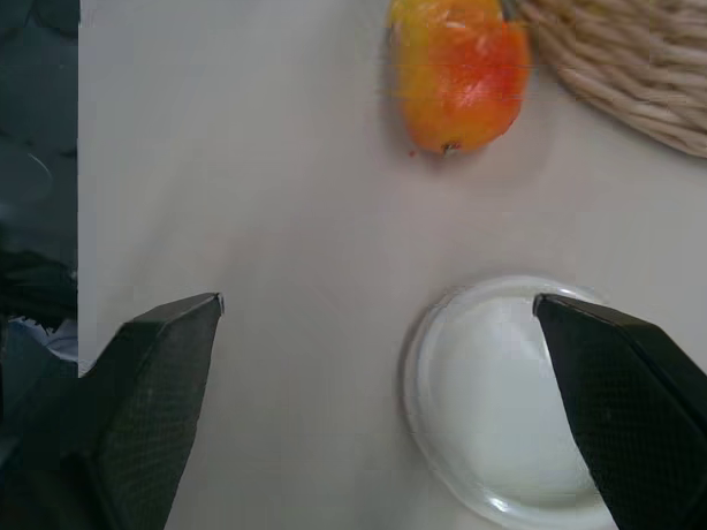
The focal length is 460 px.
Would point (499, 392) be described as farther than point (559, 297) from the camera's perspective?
Yes

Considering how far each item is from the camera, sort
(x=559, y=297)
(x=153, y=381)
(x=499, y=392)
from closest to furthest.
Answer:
(x=153, y=381), (x=559, y=297), (x=499, y=392)

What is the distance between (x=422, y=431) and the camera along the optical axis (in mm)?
165

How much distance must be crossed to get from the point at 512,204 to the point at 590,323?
0.134m

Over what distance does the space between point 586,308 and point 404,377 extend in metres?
0.096

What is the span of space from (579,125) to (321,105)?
12.7 centimetres

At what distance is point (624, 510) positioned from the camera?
7.0 centimetres

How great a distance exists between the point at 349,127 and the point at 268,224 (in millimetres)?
65

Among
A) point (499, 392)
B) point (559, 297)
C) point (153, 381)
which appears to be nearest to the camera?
point (153, 381)

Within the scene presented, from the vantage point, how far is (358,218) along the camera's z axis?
8.03 inches

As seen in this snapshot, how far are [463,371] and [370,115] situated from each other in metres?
0.131

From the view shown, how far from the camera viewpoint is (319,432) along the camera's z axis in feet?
0.541

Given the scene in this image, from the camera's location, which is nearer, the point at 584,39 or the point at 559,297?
the point at 559,297

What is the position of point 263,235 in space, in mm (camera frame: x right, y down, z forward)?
(-40, -13, 202)

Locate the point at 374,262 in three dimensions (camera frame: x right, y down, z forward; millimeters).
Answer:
(9, -1, 195)

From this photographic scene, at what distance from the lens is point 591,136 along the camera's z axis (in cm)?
21.9

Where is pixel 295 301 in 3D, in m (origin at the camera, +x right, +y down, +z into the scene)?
(-0.024, 0.015, 0.188)

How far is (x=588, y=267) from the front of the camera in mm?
192

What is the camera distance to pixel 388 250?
0.647 feet

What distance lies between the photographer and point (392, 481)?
158 millimetres

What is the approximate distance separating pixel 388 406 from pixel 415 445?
0.016 meters

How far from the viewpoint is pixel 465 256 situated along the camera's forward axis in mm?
195

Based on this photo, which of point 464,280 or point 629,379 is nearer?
point 629,379
